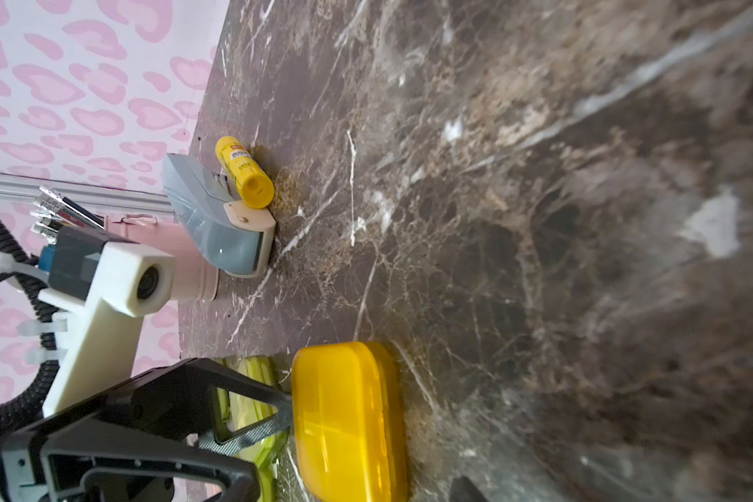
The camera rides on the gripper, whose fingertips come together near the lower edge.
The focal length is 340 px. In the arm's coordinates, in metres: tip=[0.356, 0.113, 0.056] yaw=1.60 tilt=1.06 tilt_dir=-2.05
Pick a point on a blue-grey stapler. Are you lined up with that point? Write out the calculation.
Blue-grey stapler: at (217, 226)
Where the gripper would land if lowered straight down: (462, 453)
Error right in the picture: about -0.170 m
Error up in the picture: about 0.094 m
Picture right, in the arm's axes = (cos(yaw), sin(yaw)) = (cos(1.60), sin(1.60)) = (-0.029, 1.000)
Picture up, in the arm's axes = (-sin(yaw), cos(yaw)) = (-1.000, -0.029)
Move = error right * picture right + error up * picture up = -0.170 * (-0.029, 1.000) + 0.094 * (-1.000, -0.029) = (-0.089, -0.173) m
Target = tip + move = (0.356, 0.113) + (-0.089, -0.173) = (0.267, -0.060) m
Length of the move = sqrt((-0.089)^2 + (-0.173)^2) = 0.195 m
Lined up (within 0.02 m)? 0.195 >= 0.02, so no
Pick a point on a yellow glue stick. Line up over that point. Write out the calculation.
Yellow glue stick: at (244, 172)
Where the gripper would land if lowered straight down: (462, 453)
Error right in the picture: about -0.181 m
Error up in the picture: about 0.135 m
Picture right, in the arm's axes = (cos(yaw), sin(yaw)) = (cos(1.60), sin(1.60)) = (-0.029, 1.000)
Picture up, in the arm's axes = (-sin(yaw), cos(yaw)) = (-1.000, -0.029)
Move = error right * picture right + error up * picture up = -0.181 * (-0.029, 1.000) + 0.135 * (-1.000, -0.029) = (-0.130, -0.185) m
Target = tip + move = (0.356, 0.113) + (-0.130, -0.185) = (0.226, -0.072) m
Length of the move = sqrt((-0.130)^2 + (-0.185)^2) = 0.226 m
Lined up before moving (within 0.02 m)? 0.226 >= 0.02, so no
